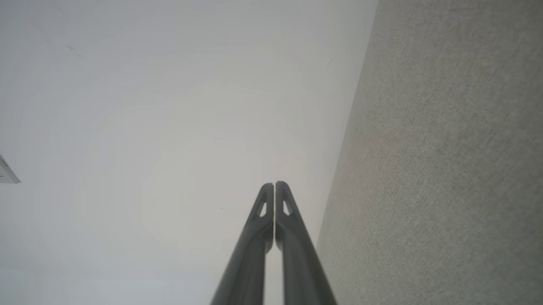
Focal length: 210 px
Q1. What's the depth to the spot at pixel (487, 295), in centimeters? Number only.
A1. 13.4

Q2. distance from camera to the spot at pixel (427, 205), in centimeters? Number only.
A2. 19.3

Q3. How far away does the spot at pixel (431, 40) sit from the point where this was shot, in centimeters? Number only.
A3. 20.1

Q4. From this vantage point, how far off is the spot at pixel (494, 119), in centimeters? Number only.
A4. 13.7

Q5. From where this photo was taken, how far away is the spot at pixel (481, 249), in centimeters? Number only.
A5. 14.2

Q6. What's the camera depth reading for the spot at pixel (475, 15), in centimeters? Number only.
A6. 15.3

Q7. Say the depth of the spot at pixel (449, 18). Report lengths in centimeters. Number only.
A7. 17.8

